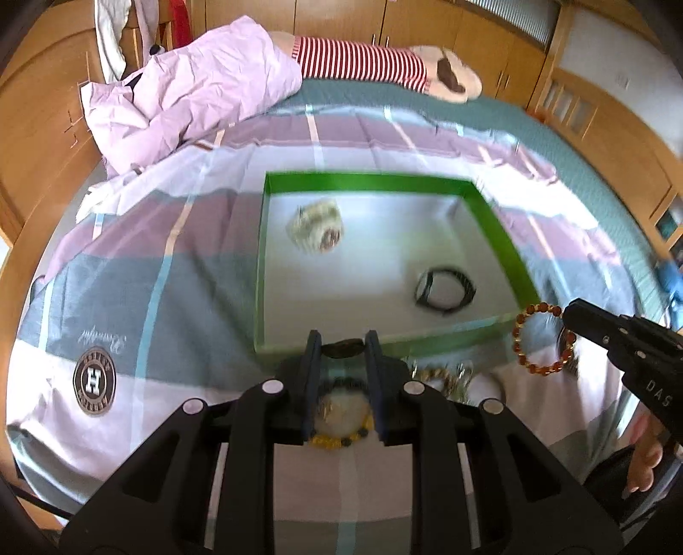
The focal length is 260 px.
**depth from camera for the spot at pixel (328,338)
(Unit: centimetres) A rough figure will do.**
25 centimetres

**is the camera less than 30 centimetres away from the spot at pixel (484,173)**
No

**The spot at pixel (279,200) is how far from the camera? (Unit: centimetres) A rough figure will do.**
31 centimetres

**Which is farther from the spot the photo was taken from, the spot at pixel (340,275) or the spot at pixel (354,431)?**
The spot at pixel (340,275)

